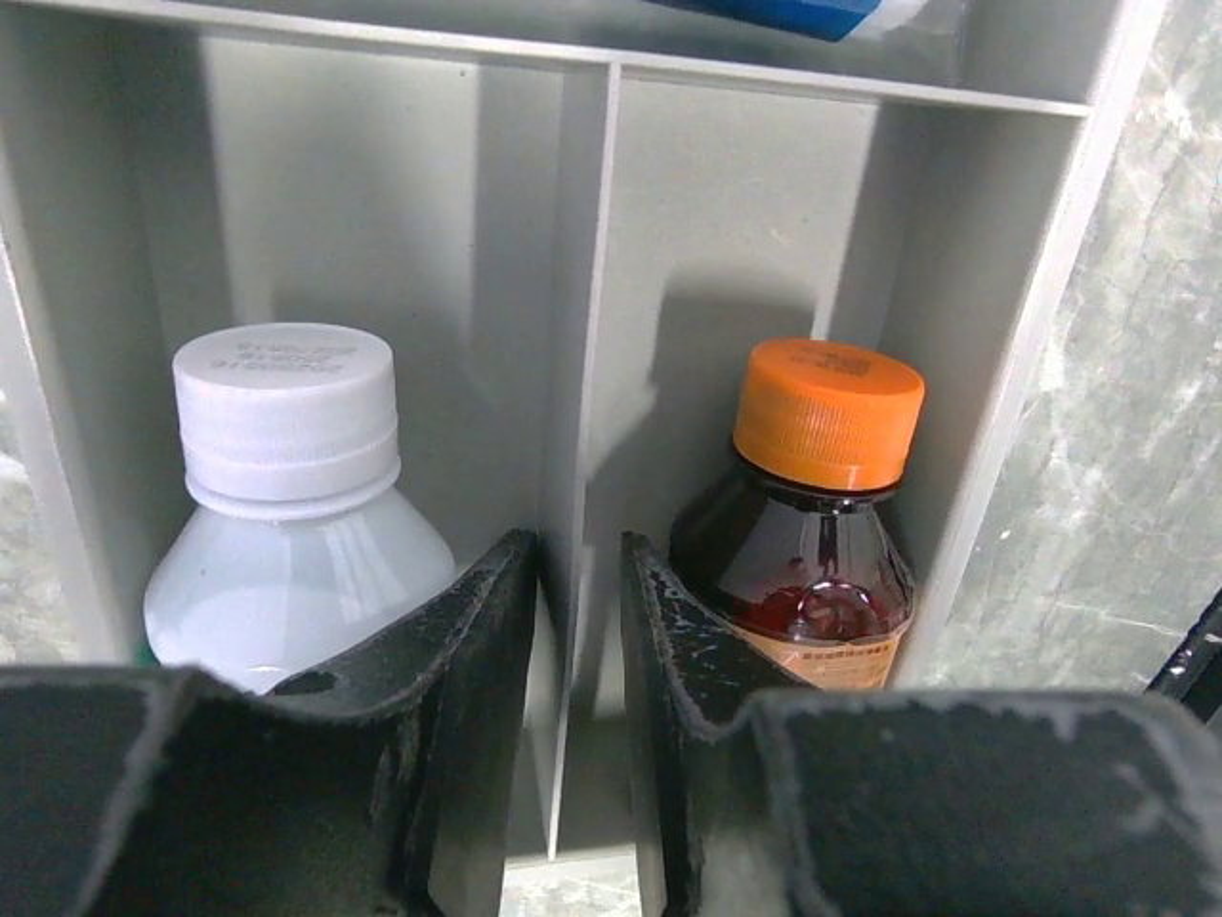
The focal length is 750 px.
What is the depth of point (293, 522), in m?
0.101
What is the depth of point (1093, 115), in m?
0.098
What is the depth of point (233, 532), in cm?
10.1
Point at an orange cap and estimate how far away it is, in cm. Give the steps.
Location: (829, 409)
Opposite edges: (741, 395), (912, 433)
Size in the image = √((912 − 741)² + (433 − 395)²) = 175 px
Real size ≈ 2.7 cm
Distance from the camera = focal length × real size ÷ size in the image = 750 × 2.7 ÷ 175 = 11.6 cm
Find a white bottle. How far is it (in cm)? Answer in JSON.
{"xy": [302, 553], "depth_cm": 10.2}
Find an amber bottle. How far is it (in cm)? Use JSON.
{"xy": [783, 545], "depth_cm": 11.7}
